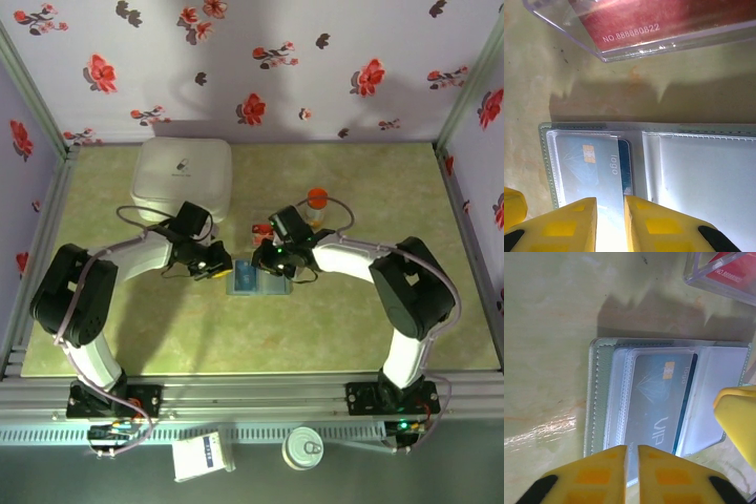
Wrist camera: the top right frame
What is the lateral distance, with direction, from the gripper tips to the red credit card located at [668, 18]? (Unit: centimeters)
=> 2.1 cm to the right.
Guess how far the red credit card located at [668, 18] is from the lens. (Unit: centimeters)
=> 7.6 cm.
